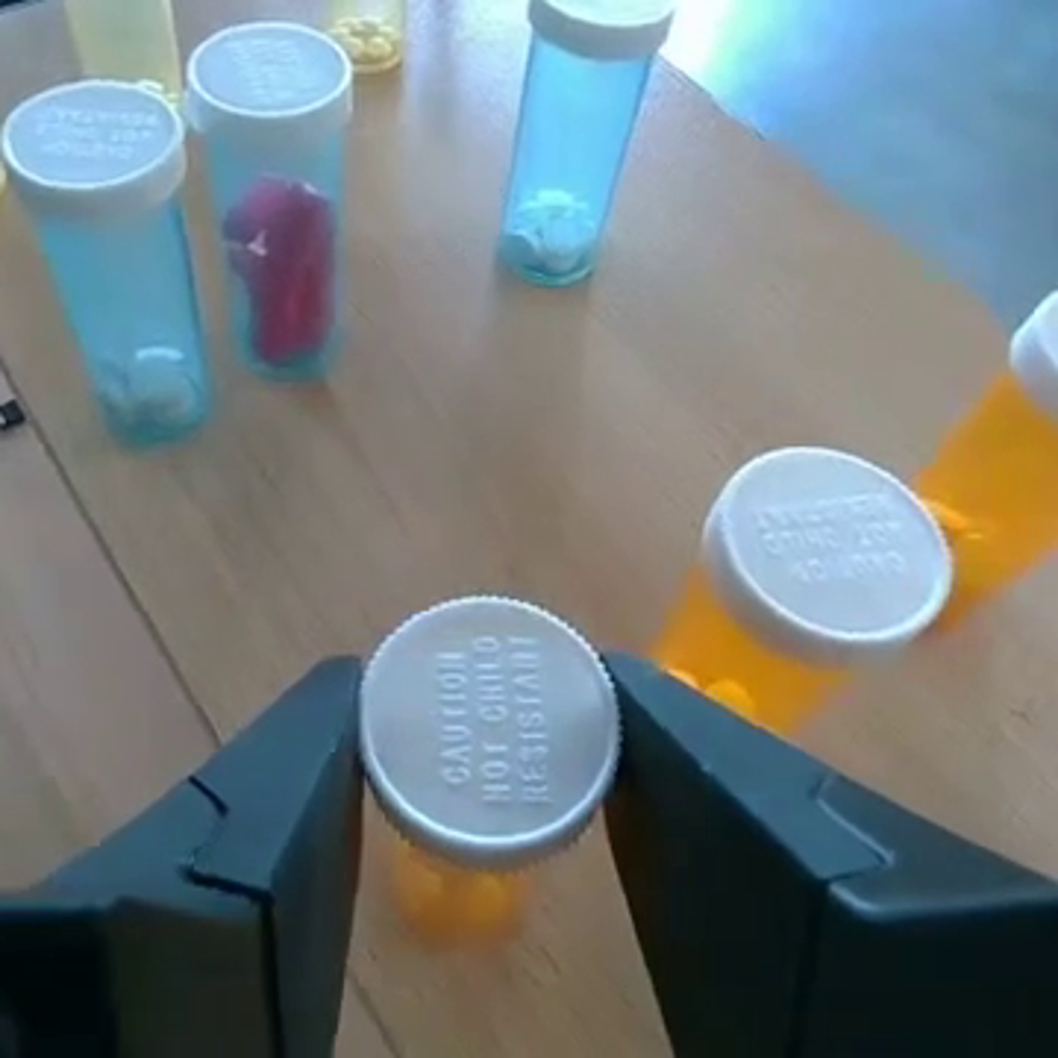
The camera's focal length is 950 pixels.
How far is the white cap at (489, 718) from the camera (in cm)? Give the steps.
True span ~ 2.6 cm
Endpoints: (489, 598), (489, 868)
Span in pixels = 868 - 598 = 270 px
Distance = focal length * true span / span in pixels = 950 * 2.6 / 270 = 9.1 cm
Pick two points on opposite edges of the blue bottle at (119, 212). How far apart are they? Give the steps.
True span ~ 6.2 cm
Endpoints: (74, 86), (196, 423)
Span in pixels = sqrt((196 - 74)**2 + (423 - 86)**2) = 358 px
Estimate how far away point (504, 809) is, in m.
0.086
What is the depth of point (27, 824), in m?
0.282
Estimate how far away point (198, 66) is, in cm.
14.7
